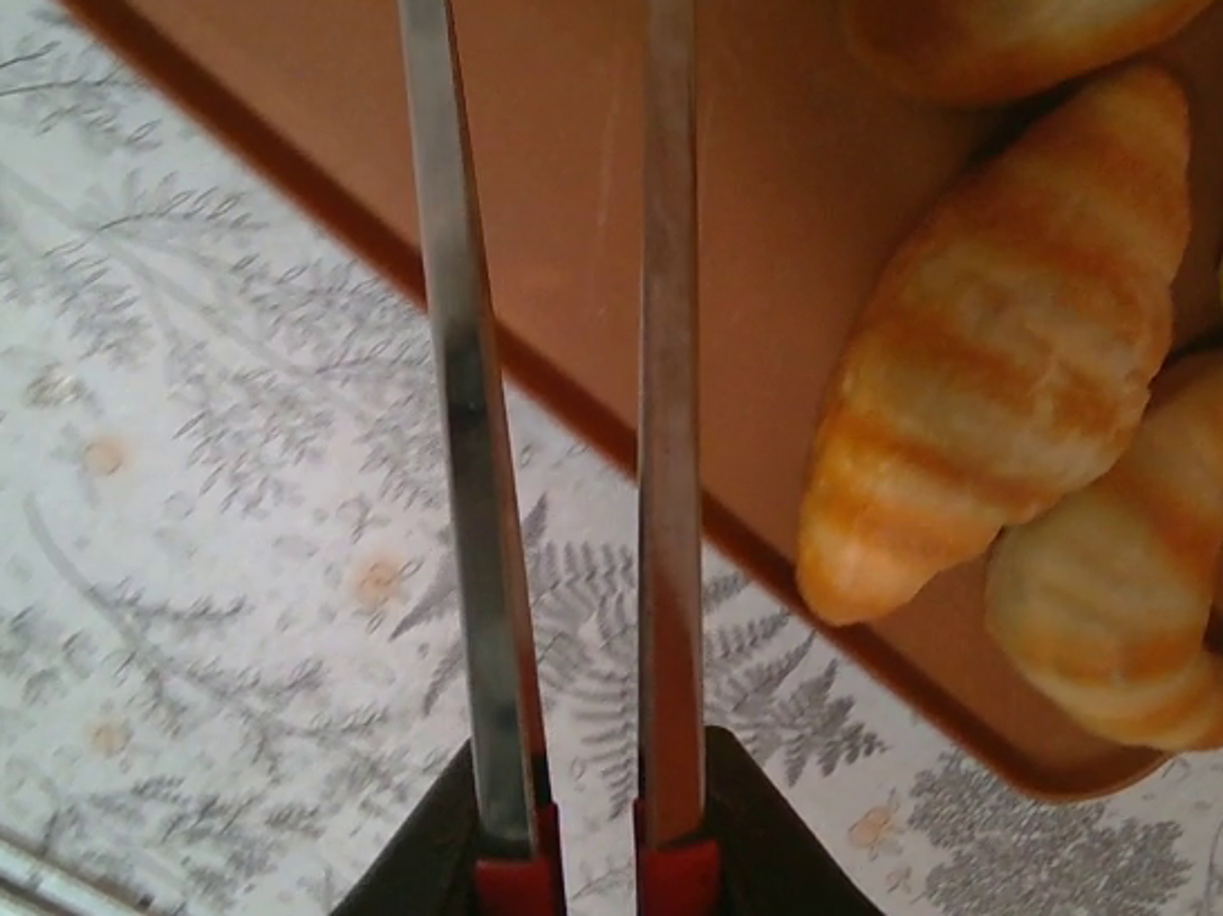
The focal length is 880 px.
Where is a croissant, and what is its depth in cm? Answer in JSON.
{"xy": [1004, 354], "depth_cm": 18.1}
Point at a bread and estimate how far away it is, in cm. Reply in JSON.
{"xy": [964, 19], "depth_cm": 17.2}
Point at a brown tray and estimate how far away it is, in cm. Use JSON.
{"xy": [267, 34], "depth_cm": 18.8}
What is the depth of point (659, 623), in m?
0.07
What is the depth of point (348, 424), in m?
0.23
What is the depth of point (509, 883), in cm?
7.0
